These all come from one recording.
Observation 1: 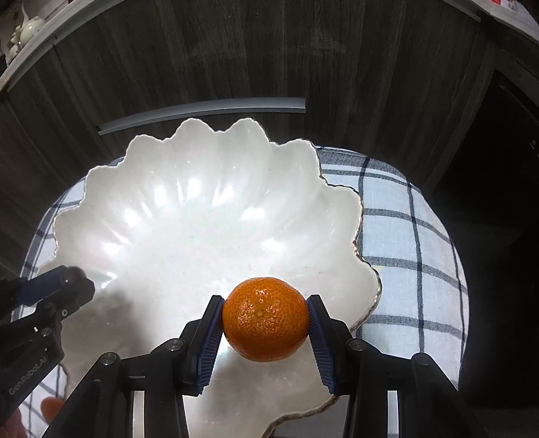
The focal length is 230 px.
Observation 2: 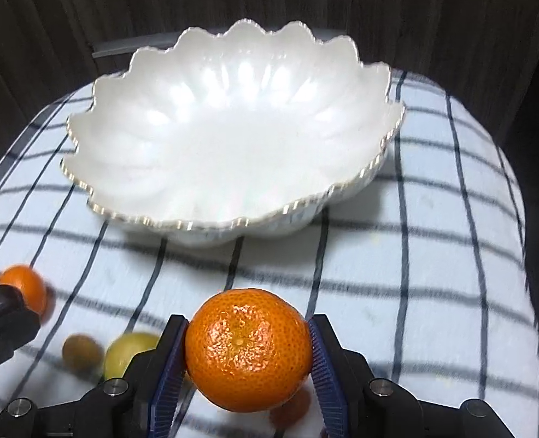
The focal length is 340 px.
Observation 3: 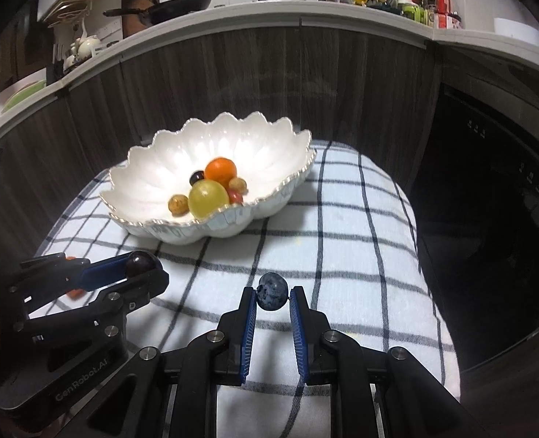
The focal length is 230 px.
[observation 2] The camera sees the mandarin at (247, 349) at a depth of 3.6 inches.
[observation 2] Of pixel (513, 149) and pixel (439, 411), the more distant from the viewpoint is pixel (513, 149).
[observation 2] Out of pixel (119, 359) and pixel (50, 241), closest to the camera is pixel (119, 359).
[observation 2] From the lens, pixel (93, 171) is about 9.6 inches away.
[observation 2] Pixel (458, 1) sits 17.6 inches from the camera.
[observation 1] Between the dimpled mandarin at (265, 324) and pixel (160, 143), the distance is 8.2 inches.
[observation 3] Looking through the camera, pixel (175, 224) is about 6.8 inches away.
